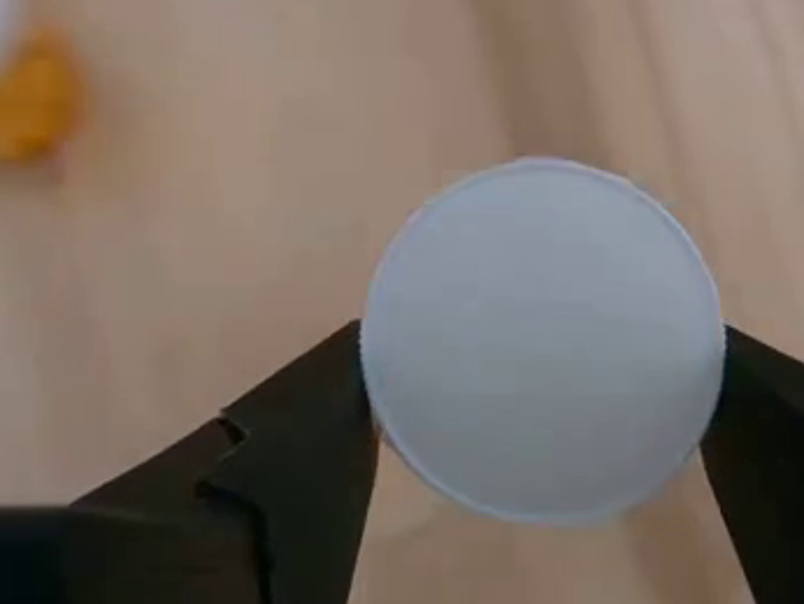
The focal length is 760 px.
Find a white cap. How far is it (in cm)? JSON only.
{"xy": [542, 344], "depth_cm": 9.4}
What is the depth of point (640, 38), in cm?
24.0
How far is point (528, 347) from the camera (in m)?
0.094
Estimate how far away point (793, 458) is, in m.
0.077
